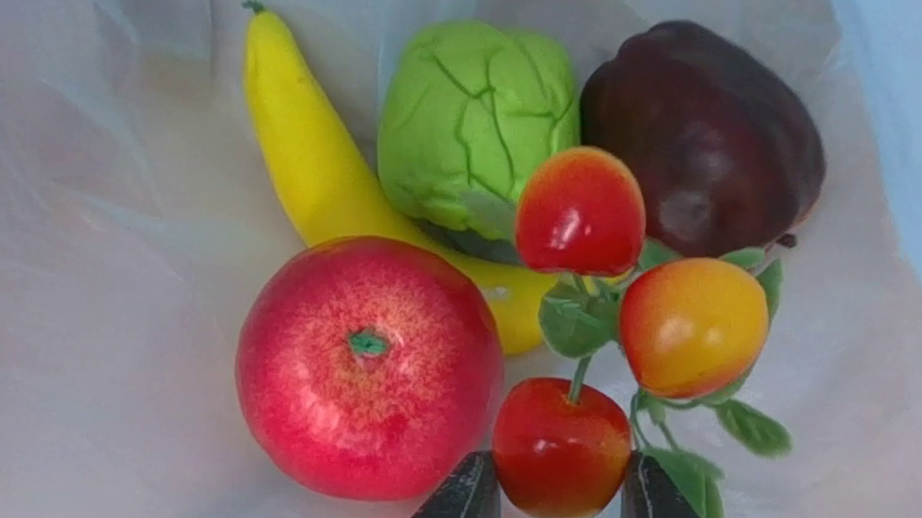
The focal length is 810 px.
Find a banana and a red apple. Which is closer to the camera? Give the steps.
Banana: at (323, 180), depth ≈ 26.7 cm
Red apple: at (368, 342), depth ≈ 21.7 cm
Comparison: 21.7 < 26.7
Closer to the camera: red apple
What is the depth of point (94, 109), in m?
0.304
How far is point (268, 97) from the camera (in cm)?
26.9
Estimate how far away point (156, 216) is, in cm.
30.6
